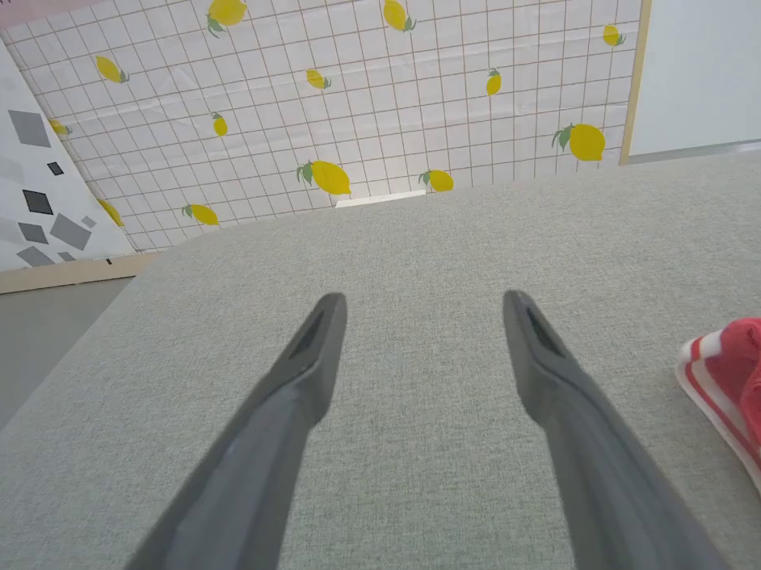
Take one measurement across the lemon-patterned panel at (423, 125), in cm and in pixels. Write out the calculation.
True size ≈ 125.4 cm
Edge pixels: (63, 125), (624, 125)
Apparent size = 624 − 63 = 561 px
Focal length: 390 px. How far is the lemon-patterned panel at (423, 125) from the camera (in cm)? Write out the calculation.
Depth = focal length × true size / apparent size = 390 × 125.4 / 561 = 87.2 cm
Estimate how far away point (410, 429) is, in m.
0.199
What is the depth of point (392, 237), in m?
0.353
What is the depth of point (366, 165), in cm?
92.1
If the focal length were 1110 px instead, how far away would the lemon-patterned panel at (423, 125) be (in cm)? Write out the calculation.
Depth = focal length × true size / apparent size = 1110 × 125.4 / 561 = 248.1 cm
